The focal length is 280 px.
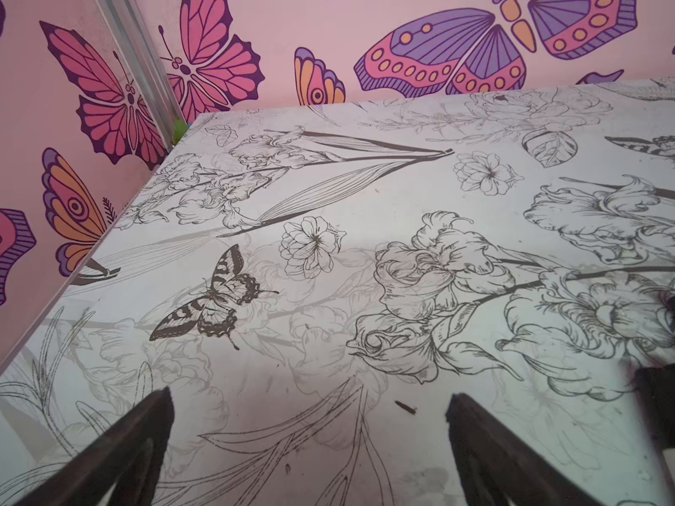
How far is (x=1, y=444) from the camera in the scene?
0.146 meters

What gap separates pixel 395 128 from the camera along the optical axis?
1.131ft

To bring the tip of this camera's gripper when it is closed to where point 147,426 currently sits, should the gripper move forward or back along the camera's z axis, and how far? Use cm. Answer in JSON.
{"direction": "back", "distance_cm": 1.7}

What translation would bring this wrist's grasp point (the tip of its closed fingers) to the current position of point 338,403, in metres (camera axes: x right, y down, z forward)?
(0.011, 0.028, 0.064)

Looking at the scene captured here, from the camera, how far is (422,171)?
11.34 inches

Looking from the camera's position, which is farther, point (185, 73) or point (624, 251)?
point (185, 73)

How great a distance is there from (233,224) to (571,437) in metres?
0.255

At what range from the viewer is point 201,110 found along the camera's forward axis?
0.429m

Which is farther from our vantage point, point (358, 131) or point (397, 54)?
point (397, 54)

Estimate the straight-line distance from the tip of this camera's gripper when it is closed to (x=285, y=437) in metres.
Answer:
0.071

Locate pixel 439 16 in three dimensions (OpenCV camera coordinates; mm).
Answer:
(119, -264, 349)

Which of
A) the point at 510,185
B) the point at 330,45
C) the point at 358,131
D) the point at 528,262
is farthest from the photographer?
the point at 330,45

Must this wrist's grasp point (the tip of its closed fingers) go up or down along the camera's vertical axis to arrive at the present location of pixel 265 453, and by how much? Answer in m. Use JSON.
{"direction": "down", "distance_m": 0.047}

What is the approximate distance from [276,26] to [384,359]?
394 millimetres

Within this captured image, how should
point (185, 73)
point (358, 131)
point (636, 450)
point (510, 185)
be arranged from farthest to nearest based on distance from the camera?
point (185, 73), point (358, 131), point (510, 185), point (636, 450)

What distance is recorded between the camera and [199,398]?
0.529 ft

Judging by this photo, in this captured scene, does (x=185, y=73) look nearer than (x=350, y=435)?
No

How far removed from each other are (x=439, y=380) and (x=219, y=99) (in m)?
0.452

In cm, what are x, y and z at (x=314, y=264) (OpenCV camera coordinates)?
(-1.9, 0.8, 22.1)

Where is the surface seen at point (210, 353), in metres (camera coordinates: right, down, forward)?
(-0.083, 0.061, 0.178)

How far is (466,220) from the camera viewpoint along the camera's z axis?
243 mm

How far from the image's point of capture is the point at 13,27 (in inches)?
9.01

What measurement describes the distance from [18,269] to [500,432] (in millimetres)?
380

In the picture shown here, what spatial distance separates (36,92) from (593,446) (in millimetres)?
489

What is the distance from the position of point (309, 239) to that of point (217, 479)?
15.7 centimetres

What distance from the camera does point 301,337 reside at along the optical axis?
7.21 inches

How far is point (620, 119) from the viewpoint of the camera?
0.323 m
